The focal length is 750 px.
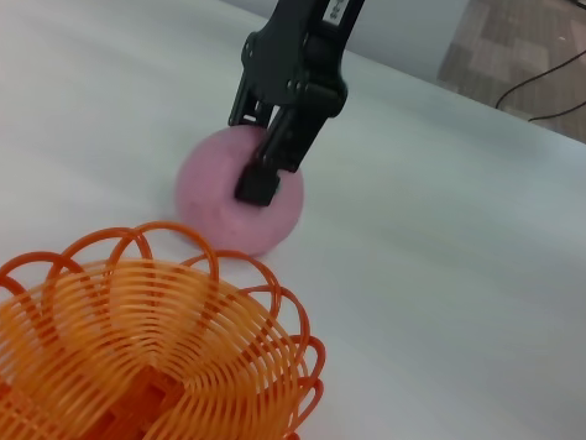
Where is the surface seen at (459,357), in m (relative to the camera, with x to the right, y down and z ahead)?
(0.080, 0.066, 0.364)

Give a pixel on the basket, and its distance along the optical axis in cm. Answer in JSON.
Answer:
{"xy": [114, 382], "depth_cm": 27.1}

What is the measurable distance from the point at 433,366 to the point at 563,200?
0.913ft

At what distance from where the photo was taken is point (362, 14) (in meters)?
0.76

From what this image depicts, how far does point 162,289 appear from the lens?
0.30 meters

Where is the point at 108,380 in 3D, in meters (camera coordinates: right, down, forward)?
(-0.066, 0.057, 0.270)

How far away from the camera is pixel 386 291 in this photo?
0.40 m

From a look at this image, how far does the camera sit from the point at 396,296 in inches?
15.54

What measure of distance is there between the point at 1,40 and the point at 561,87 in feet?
8.96

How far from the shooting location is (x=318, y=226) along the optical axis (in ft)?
1.42

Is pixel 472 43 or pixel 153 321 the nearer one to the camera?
pixel 153 321

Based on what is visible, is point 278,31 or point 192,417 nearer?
point 192,417

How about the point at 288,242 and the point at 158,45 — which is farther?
the point at 158,45

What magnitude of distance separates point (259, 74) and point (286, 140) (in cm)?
3.4

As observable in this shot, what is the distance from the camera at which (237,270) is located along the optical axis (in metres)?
0.37

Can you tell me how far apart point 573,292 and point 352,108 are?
245 millimetres

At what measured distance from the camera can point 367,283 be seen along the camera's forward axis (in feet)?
1.30

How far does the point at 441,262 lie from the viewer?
439 millimetres
